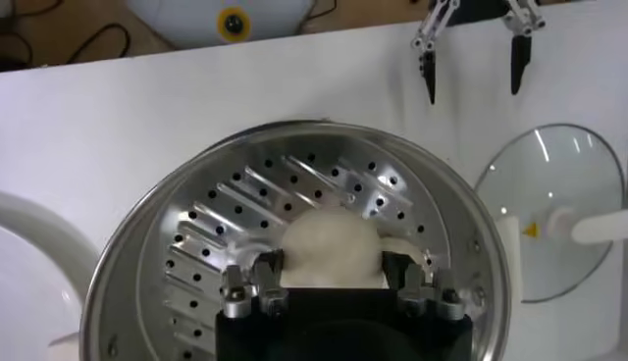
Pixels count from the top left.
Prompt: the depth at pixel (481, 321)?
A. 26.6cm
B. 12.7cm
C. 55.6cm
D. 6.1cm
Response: A

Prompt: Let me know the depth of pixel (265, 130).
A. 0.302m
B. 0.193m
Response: B

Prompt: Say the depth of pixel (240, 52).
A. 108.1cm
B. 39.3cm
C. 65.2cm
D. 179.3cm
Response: B

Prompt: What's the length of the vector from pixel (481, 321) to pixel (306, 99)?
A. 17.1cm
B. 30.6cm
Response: B

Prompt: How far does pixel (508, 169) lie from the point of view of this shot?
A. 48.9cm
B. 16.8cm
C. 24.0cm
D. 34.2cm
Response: A

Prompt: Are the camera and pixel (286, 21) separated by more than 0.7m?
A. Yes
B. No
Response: A

